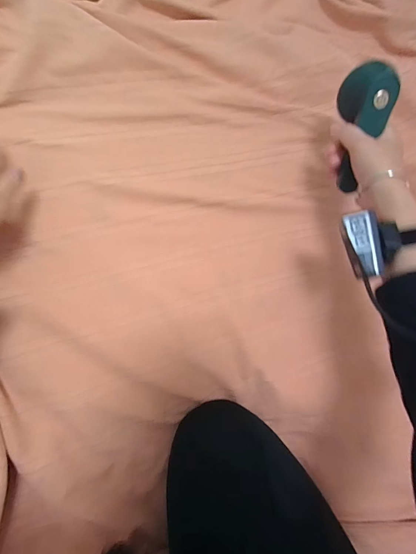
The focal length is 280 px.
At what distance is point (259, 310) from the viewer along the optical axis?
1.316 ft

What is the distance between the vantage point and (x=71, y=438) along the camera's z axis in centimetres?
33.6

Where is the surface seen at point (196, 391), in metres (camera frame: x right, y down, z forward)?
(-0.016, 0.159, 0.392)

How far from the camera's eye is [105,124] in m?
0.386

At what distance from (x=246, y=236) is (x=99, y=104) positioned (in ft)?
0.895

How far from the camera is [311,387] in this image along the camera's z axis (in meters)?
0.402

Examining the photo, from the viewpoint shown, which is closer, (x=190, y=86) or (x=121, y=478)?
(x=121, y=478)

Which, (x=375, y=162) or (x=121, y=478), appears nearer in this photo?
(x=375, y=162)

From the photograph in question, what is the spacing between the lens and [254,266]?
407 millimetres

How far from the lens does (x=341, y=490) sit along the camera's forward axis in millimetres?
411

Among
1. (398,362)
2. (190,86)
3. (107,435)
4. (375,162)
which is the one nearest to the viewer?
(398,362)

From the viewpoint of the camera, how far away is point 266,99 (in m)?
0.438

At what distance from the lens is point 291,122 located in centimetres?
44.8

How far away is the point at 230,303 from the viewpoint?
1.284ft

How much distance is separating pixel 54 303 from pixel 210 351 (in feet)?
0.680

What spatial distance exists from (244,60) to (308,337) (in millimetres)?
424

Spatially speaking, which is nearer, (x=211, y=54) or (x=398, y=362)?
(x=398, y=362)

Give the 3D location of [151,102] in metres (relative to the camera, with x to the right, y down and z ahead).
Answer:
(-0.080, -0.246, 0.397)

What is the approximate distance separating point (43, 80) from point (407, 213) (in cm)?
47.5

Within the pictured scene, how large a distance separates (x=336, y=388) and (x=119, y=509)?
32.7 cm

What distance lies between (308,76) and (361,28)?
0.153m

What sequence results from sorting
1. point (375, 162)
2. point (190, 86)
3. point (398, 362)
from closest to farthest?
point (398, 362) < point (375, 162) < point (190, 86)

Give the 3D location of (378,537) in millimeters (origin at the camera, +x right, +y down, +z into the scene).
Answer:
(240, 367, 397)
